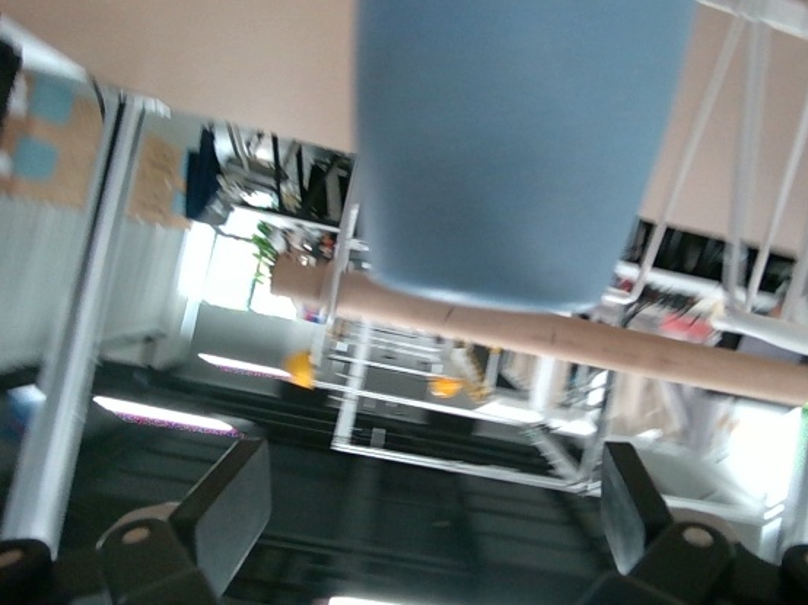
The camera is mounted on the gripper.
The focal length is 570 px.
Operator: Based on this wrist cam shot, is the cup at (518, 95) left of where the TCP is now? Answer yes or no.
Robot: No
